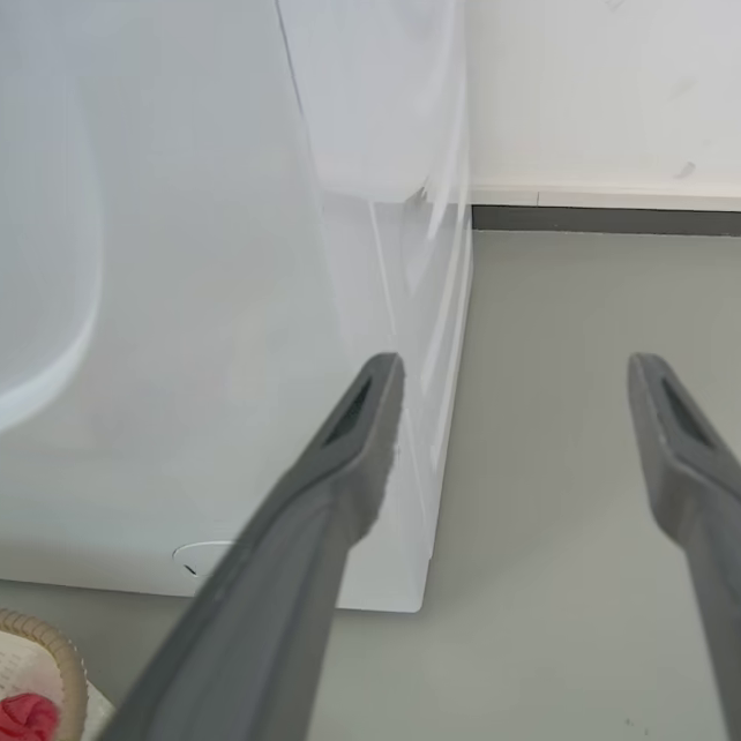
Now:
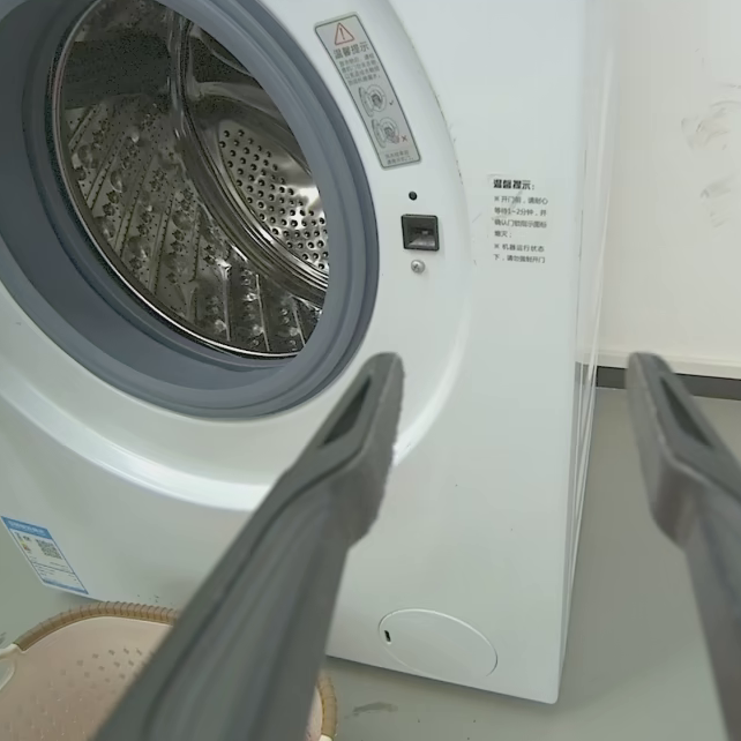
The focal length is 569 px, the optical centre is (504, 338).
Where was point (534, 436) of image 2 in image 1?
[280, 302]
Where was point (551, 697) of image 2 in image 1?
[413, 606]
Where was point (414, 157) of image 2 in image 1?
out of view
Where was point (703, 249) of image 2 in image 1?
[594, 42]
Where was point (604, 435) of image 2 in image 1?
[485, 285]
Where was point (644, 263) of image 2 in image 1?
[522, 64]
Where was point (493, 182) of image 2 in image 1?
out of view
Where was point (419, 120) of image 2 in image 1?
out of view
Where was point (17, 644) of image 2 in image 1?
out of view
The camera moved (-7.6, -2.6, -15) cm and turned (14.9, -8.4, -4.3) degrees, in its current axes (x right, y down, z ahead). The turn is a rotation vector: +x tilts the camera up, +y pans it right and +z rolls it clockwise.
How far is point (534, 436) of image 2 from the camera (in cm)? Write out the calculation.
Same point in image 1: (280, 302)
Lens distortion: small
With the camera's turn undone = (280, 302) rotated by (-14.9, 8.4, 4.3) degrees = (367, 437)
Disparity in x = 367 - 534 = -167 px
Pixels from centre = 367 - 504 = -137 px
Depth = (focal length · move right - pixels from centre · move ahead) / disparity = (569 · (-7.6) - (-137) · (-15)) / (-167) = (-4324.4 - 2055) / (-167) = -6379.4 / (-167) = 38.2 cm
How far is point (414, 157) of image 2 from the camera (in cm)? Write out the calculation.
Same point in image 1: out of view, so can't triangulate
Depth ≈ 32.6 cm
